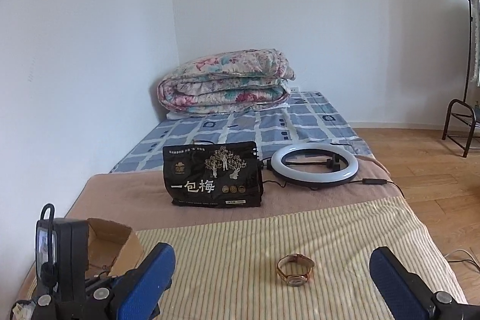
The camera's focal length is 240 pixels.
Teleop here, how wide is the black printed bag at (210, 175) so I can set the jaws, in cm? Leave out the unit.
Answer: 14.9
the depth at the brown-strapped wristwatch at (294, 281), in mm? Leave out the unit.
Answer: 357
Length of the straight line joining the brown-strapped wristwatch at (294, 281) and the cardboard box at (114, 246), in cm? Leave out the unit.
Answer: 39.6
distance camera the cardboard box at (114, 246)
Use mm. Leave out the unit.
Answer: 428
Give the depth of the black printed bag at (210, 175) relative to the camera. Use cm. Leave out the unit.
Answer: 53.4
